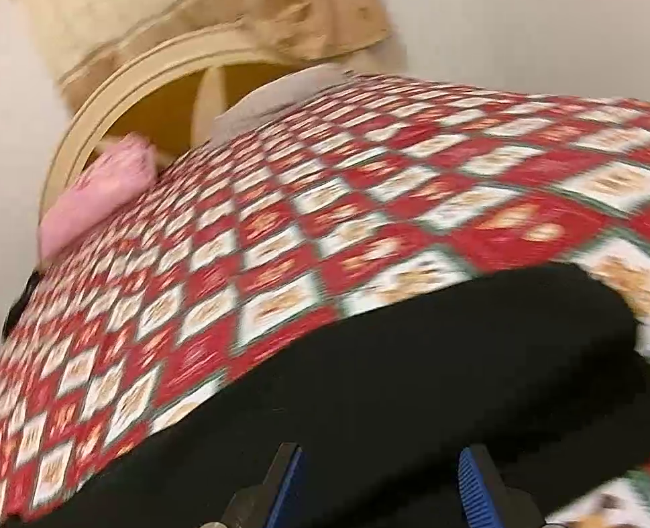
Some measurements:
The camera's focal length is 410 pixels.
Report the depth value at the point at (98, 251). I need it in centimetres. About 115.3 centimetres.
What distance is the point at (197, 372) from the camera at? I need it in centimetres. About 33.8 centimetres.
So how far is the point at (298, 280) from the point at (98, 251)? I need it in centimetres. About 102.9 centimetres.
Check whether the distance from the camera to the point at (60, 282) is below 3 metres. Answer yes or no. Yes.
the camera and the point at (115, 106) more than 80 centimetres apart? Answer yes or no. Yes.
